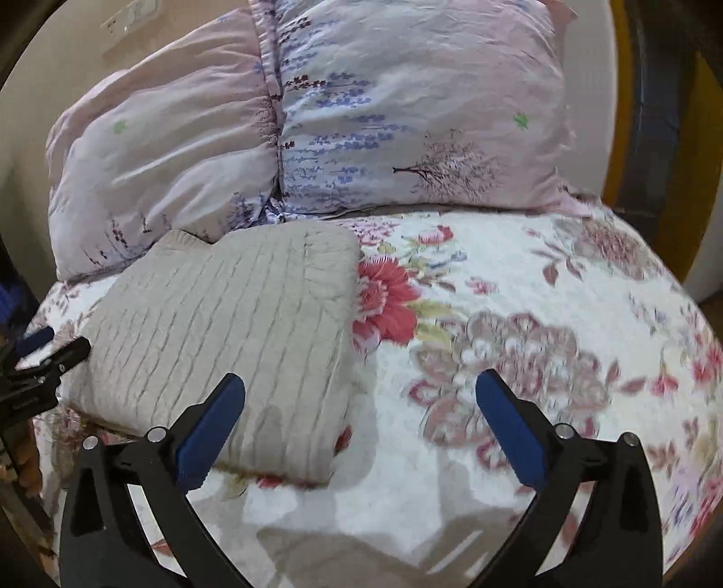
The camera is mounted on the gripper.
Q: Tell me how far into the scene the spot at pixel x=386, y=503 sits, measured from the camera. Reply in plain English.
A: From the lens, the spot at pixel x=386, y=503 is about 0.107 m away.
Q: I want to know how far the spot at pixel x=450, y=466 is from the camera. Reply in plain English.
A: From the lens, the spot at pixel x=450, y=466 is about 0.118 m away.
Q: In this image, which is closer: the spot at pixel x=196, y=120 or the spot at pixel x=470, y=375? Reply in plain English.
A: Weighing the spot at pixel x=196, y=120 against the spot at pixel x=470, y=375 for camera distance, the nearer is the spot at pixel x=470, y=375.
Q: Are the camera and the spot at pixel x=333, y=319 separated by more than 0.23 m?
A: No
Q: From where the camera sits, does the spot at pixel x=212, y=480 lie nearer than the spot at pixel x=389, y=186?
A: Yes
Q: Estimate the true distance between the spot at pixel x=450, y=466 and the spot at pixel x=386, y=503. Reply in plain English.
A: The estimated distance from the spot at pixel x=386, y=503 to the spot at pixel x=450, y=466 is 0.038 m.
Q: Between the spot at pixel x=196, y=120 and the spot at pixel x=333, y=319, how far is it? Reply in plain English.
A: Straight-line distance, the spot at pixel x=333, y=319 to the spot at pixel x=196, y=120: 0.309 m.
